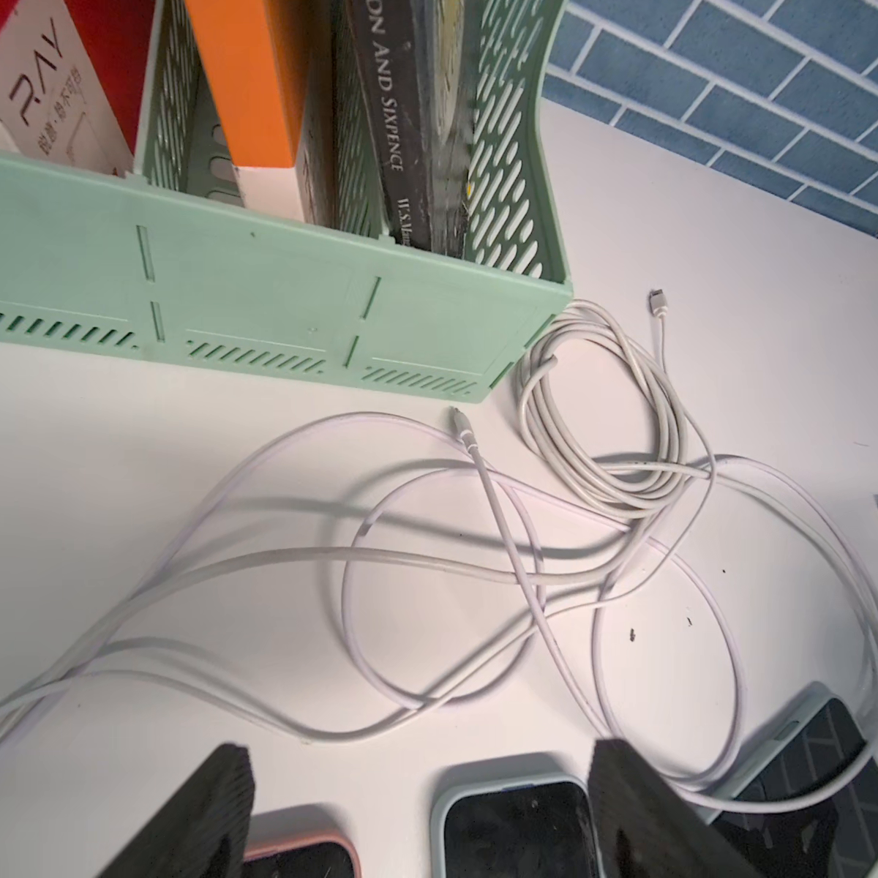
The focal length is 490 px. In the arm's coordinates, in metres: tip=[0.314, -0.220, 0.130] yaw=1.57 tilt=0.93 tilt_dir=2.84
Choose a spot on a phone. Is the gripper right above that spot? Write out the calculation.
Phone: at (517, 827)
Going straight down, the gripper lands at: (311, 719)
Gap right in the image ≈ 0.086 m
Gap up in the image ≈ -0.039 m
Image right, in the arm's axes = (cos(yaw), sin(yaw)) = (cos(1.57), sin(1.57)) = (0.001, 1.000)
Image up, in the arm's axes = (-sin(yaw), cos(yaw)) = (-1.000, 0.001)
Move = gap right × image right + gap up × image up = 0.086 × (0.001, 1.000) + (-0.039) × (-1.000, 0.001) = (0.039, 0.086) m
New position = tip + move = (0.314, -0.220) + (0.039, 0.086) = (0.353, -0.134) m
Length of the move = √(0.039² + 0.086²) = 0.094 m
Lined up (within 0.02 m)? 0.094 ≥ 0.02, so no
